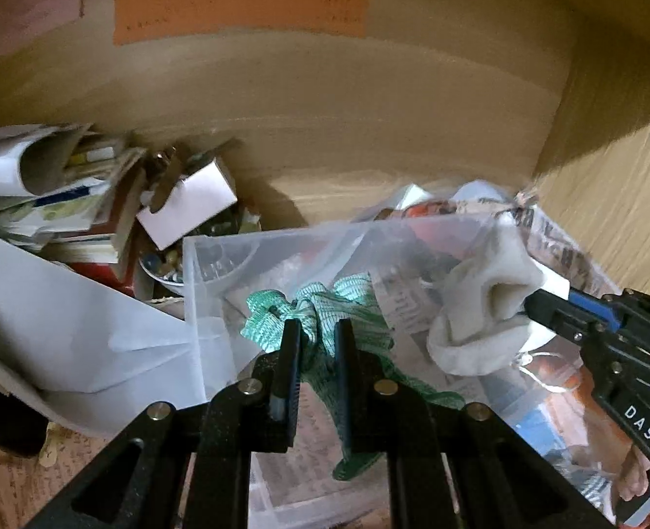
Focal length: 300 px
Input: Camera-to-green knitted cloth near (320, 314) range? Measure in cm. A rough figure will do. Leave out the unit.
Output: 12
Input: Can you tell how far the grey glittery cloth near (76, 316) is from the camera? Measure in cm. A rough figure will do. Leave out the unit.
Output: no grey glittery cloth in view
Input: Estimate the distance between the camera and pixel (265, 461). Measure in cm. A rough figure will do. Leave out the unit.
Output: 15
Input: From where this photo was taken, how far away is pixel (226, 228)? Measure in cm. A rough figure will do. Leave out the unit.
Output: 23
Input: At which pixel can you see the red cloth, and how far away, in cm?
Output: not in view
